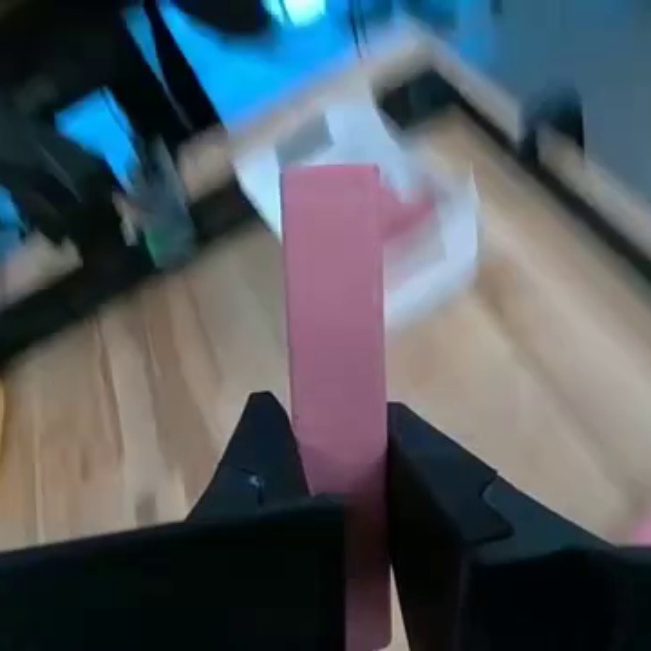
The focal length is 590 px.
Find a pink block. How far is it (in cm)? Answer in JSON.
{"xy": [333, 196], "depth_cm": 8.5}
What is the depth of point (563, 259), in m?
0.446
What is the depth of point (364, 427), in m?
0.094
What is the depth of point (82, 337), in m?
0.590
